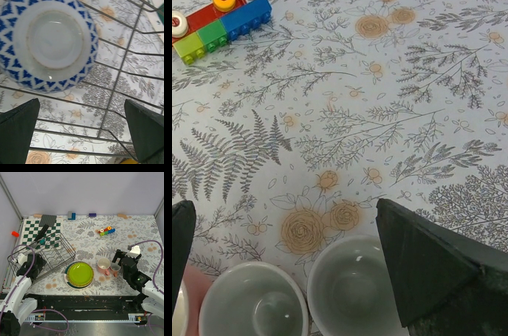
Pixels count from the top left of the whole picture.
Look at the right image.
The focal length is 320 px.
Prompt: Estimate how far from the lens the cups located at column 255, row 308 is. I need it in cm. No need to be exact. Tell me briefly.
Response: That's 27 cm.

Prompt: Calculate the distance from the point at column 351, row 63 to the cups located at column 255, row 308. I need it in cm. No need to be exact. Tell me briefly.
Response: Roughly 28 cm.

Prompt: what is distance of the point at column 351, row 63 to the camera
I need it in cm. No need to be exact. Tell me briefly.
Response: It's about 38 cm away.

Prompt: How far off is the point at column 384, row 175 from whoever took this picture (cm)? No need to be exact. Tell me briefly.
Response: The camera is 32 cm from the point at column 384, row 175.

